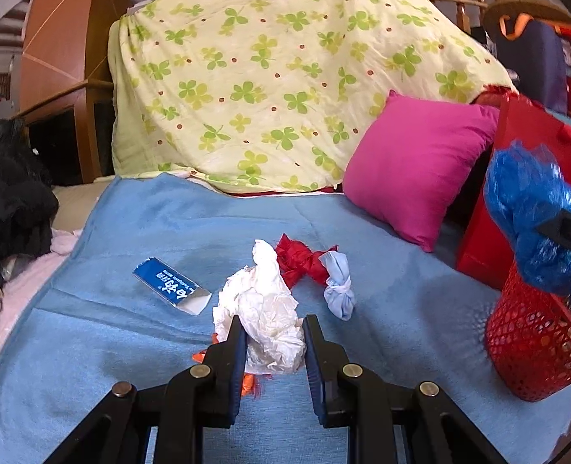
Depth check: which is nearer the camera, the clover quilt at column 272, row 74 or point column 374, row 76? point column 374, row 76
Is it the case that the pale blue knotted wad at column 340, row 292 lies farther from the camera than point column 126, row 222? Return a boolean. false
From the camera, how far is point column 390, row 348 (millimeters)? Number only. 251
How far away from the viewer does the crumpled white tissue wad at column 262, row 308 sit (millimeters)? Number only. 114
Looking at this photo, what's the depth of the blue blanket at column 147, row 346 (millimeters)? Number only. 244
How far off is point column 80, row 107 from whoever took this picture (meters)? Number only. 0.610
